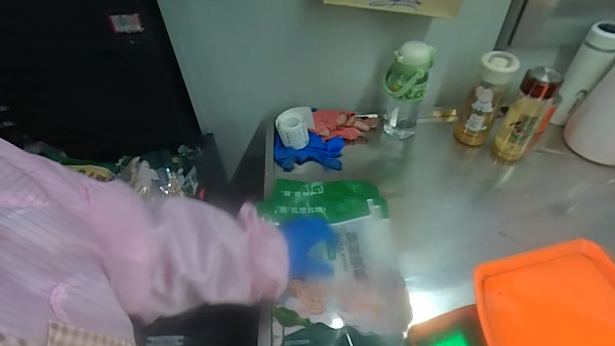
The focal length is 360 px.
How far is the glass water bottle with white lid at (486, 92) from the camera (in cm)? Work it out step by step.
Endpoints: (505, 51), (463, 144)
True size ~ 22.3 cm
Size in pixels = sqrt((505 - 463)**2 + (144 - 51)**2) = 102 px
Depth = focal length * true size / size in pixels = 360 * 22.3 / 102 = 78.7 cm
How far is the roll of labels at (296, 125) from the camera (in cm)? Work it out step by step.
Endpoints: (296, 106), (296, 149)
True size ~ 10.0 cm
Size in pixels = 149 - 106 = 43 px
Depth = focal length * true size / size in pixels = 360 * 10.0 / 43 = 83.7 cm
